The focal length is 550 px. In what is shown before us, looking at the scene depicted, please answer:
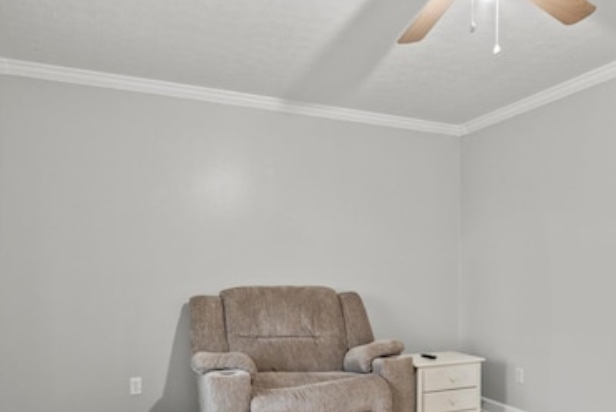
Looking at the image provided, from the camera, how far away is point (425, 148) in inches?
185

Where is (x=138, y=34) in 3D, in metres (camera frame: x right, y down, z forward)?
(-0.91, -0.92, 3.11)

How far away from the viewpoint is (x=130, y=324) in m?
3.71

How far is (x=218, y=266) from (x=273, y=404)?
4.24 feet

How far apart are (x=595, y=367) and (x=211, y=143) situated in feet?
9.90

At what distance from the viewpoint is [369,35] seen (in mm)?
3052

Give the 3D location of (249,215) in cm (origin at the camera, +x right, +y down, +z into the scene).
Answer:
(-43, 8, 408)

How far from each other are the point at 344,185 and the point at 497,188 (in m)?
1.23

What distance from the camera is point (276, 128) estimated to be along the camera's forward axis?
13.9 ft

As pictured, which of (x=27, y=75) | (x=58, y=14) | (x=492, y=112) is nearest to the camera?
(x=58, y=14)

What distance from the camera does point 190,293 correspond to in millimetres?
3863

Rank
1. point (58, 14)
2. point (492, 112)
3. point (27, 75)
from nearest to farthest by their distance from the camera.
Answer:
1. point (58, 14)
2. point (27, 75)
3. point (492, 112)

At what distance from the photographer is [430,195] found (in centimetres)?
467

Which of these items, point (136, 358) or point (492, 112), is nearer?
point (136, 358)

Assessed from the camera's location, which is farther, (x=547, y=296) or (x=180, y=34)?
(x=547, y=296)

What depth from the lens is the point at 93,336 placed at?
362cm

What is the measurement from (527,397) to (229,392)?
2.25 metres

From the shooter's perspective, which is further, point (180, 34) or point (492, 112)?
point (492, 112)

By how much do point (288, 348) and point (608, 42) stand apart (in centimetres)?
270

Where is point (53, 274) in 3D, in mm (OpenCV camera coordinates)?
(-1637, 455, 3590)

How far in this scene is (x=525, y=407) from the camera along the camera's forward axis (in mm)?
3820

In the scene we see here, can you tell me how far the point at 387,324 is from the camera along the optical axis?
4.38 m

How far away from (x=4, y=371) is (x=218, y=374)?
1448 millimetres
